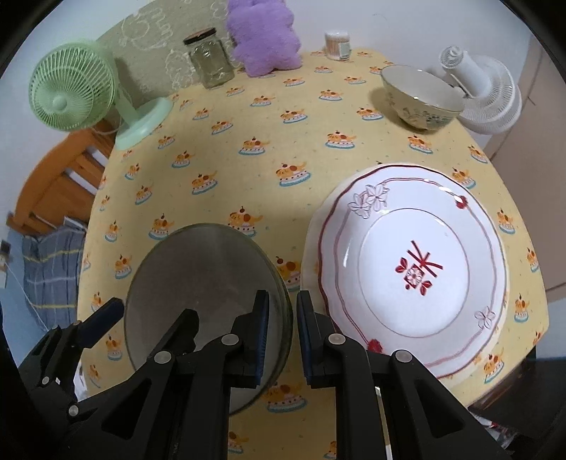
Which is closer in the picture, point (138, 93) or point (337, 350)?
point (337, 350)

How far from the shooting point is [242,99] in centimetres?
32.9

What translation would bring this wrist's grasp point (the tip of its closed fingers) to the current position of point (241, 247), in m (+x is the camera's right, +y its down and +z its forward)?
(-0.024, -0.034, -0.002)

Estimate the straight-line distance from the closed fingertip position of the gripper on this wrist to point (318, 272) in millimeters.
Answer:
34

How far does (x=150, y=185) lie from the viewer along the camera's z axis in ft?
0.950

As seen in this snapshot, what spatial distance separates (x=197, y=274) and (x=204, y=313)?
3.0 centimetres

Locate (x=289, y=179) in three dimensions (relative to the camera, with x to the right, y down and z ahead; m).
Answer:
(0.009, -0.072, 0.242)

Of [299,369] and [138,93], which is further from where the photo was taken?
[138,93]

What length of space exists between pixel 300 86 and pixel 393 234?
317 mm

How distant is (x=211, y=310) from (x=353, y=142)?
9.84 inches

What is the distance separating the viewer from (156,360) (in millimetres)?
62

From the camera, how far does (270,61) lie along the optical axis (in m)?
0.326

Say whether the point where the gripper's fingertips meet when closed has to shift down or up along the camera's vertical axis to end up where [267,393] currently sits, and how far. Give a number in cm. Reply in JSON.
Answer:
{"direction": "down", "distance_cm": 10.1}

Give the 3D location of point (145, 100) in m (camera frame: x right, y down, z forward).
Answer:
(-0.368, -0.384, 0.410)

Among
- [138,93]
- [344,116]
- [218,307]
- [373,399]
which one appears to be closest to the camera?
[373,399]

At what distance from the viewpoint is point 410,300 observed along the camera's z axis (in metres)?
0.150

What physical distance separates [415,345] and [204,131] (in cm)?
39.5

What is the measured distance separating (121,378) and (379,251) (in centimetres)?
33.6

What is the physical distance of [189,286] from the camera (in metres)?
0.146

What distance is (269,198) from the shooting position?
0.238m

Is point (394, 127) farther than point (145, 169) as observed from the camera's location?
No

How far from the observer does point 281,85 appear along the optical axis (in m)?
0.328

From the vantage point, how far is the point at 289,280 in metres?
0.201

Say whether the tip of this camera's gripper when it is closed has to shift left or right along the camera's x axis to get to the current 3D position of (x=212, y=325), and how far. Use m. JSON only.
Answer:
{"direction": "left", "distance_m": 0.052}

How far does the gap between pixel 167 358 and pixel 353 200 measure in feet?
0.521

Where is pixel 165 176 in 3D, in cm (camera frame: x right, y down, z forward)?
(-17.7, -10.2, 28.9)

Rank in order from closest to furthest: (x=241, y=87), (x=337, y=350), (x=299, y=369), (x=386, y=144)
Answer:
(x=337, y=350) < (x=299, y=369) < (x=386, y=144) < (x=241, y=87)
